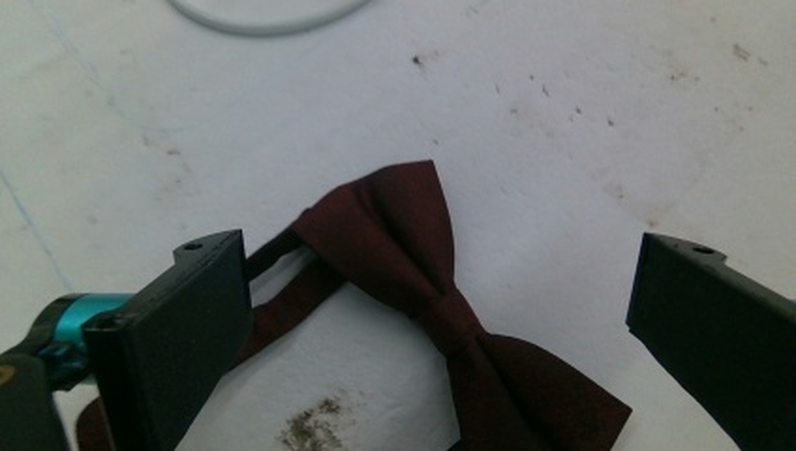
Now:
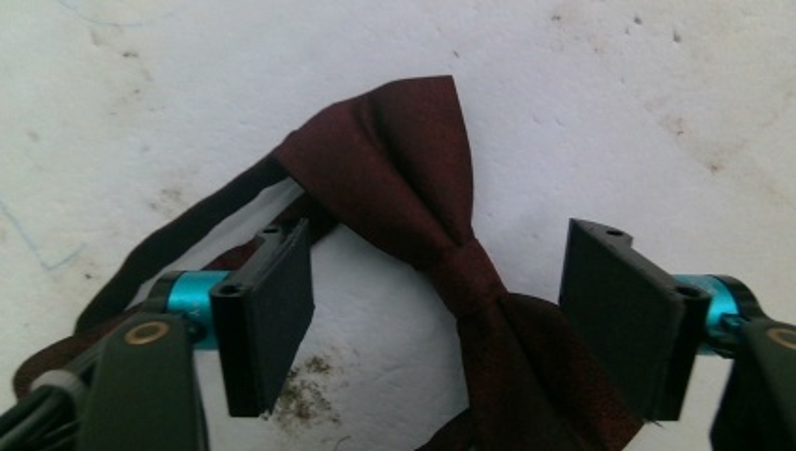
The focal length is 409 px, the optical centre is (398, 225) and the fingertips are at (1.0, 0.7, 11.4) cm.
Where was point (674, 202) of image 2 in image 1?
[622, 253]
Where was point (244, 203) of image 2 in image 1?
[265, 269]
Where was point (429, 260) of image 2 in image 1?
[419, 308]
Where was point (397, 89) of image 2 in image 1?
[389, 172]
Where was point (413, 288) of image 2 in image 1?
[409, 334]
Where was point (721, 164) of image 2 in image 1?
[657, 220]
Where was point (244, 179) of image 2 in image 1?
[266, 249]
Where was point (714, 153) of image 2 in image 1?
[650, 211]
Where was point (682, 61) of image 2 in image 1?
[616, 140]
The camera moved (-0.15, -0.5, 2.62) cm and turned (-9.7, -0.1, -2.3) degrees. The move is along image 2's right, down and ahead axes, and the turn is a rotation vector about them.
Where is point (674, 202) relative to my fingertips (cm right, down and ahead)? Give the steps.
Same point in image 1: (622, 253)
Lens distortion: small
With the camera's turn undone = (622, 253) rotated by (9.7, 0.1, 2.3) degrees = (623, 193)
Shift in x = 623 - 674 = -51 px
Pixels from centre = 623 - 398 = 225 px
Depth = (focal length × move right - pixels from centre × move ahead) / shift = (409 × (-0.15) - 225 × 2.62) / (-51) = (-61.35 - 589.5) / (-51) = -650.85 / (-51) = 12.8 cm
Right of the camera = (x - centre x) × depth / focal length = (674 - 398) × 12.8 / 409 = 8.6 cm
Down from the camera = (y - centre y) × depth / focal length = (202 - 225) × 12.8 / 409 = -0.7 cm
From the fingertips = (right, down, depth) - fingertips = (8.6, -0.7, 12.8) - (1.0, 0.7, 11.4) = (7.6, -1.4, 1.4) cm
Between the fingers? no
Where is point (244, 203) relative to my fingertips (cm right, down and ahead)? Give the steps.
Same point in image 1: (265, 269)
Lens distortion: small
With the camera's turn undone = (265, 269) rotated by (9.7, 0.1, 2.3) degrees = (266, 194)
Shift in x = 266 - 244 = 22 px
Pixels from centre = 266 - 398 = -132 px
Depth = (focal length × move right - pixels from centre × move ahead) / shift = (409 × (-0.15) - (-132) × 2.62) / 22 = (-61.35 - (-345.84)) / 22 = 284.49 / 22 = 12.9 cm
Right of the camera = (x - centre x) × depth / focal length = (244 - 398) × 12.9 / 409 = -4.9 cm
Down from the camera = (y - centre y) × depth / focal length = (203 - 225) × 12.9 / 409 = -0.7 cm
From the fingertips = (right, down, depth) - fingertips = (-4.9, -0.7, 12.9) - (1.0, 0.7, 11.4) = (-5.9, -1.4, 1.5) cm
Between the fingers? no
